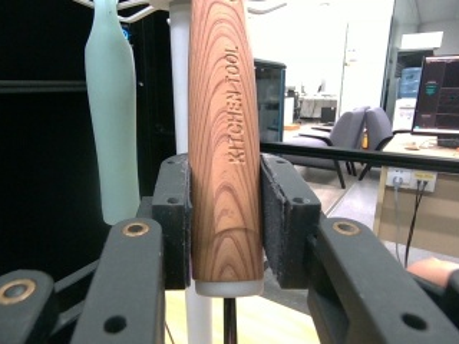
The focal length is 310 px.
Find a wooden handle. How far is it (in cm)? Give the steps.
Position in the image: (224, 136)
Endpoints: (189, 141), (256, 140)
Span in pixels = sqrt((256 - 189)^2 + (141 - 140)^2) = 67 px
Real span: about 2.1 cm
Distance = focal length * real span / span in pixels = 310 * 2.1 / 67 = 9.7 cm
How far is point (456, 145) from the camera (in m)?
1.361
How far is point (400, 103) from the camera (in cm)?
406.9
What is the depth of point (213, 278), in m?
0.087
